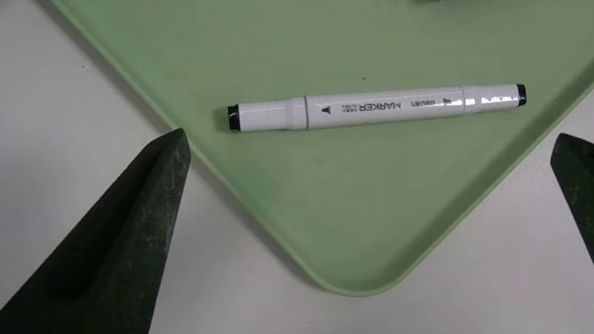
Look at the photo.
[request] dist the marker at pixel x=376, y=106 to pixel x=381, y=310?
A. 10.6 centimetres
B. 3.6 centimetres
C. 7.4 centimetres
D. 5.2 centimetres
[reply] A
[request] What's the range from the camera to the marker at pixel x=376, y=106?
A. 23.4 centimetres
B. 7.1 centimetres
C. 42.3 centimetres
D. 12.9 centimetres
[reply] A
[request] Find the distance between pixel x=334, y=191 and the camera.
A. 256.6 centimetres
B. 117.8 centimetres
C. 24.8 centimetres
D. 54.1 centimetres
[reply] C
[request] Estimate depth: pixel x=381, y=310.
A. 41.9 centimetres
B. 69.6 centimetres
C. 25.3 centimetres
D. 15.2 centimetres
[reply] C
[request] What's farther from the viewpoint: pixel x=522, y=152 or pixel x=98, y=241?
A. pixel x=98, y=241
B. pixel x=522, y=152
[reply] B
